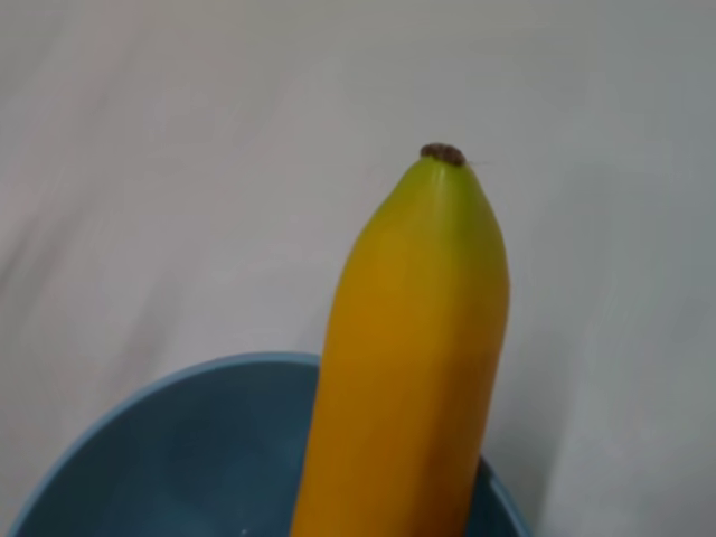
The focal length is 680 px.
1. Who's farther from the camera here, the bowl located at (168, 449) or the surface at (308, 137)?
That's the surface at (308, 137).
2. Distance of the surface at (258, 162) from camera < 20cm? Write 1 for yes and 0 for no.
0
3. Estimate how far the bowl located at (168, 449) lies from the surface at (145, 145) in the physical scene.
Looks like 17.3cm.
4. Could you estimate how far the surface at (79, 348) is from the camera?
Roughly 28.6cm from the viewpoint.
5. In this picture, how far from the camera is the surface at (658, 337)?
I'd say 23.3cm.
